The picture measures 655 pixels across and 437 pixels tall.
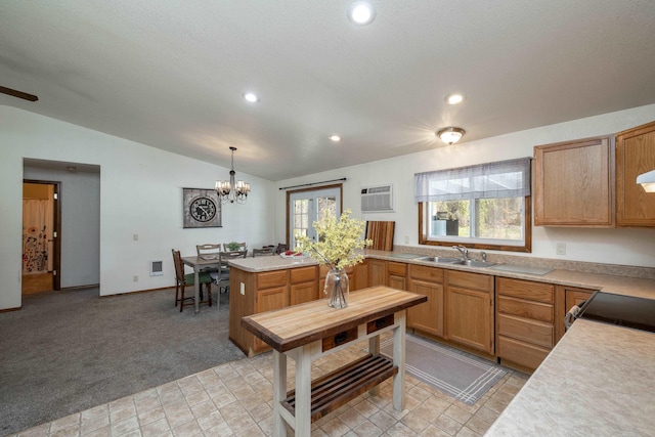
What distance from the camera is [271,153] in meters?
4.68

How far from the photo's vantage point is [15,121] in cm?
421

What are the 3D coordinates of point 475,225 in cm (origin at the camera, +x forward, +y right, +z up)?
(339, 183, -9)

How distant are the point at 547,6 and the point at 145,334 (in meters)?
4.61

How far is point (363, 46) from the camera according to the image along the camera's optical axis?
6.11ft

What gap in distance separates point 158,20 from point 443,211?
3.54 meters

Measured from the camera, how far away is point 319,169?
17.7 feet

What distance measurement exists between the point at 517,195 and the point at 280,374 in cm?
289

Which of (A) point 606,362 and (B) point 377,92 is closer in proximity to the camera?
(A) point 606,362

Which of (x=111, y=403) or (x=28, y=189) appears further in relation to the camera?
(x=28, y=189)

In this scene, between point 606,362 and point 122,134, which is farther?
point 122,134

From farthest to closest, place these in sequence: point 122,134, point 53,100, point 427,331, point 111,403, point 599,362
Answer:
point 122,134 → point 53,100 → point 427,331 → point 111,403 → point 599,362

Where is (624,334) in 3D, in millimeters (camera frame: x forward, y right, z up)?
(1229, 1333, -518)

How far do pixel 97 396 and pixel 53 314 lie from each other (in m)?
2.89

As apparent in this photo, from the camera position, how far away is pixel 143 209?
5.28 meters

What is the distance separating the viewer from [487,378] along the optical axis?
2.42m

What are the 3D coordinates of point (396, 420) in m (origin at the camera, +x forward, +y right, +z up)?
(1.92, 0.48, -1.41)

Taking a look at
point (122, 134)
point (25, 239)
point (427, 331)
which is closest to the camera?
point (427, 331)

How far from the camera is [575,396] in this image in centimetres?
80

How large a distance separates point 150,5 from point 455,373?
12.3 feet

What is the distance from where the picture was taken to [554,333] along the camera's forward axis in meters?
2.29

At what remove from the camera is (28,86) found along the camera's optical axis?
341 centimetres

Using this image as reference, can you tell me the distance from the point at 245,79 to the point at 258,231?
15.1 feet
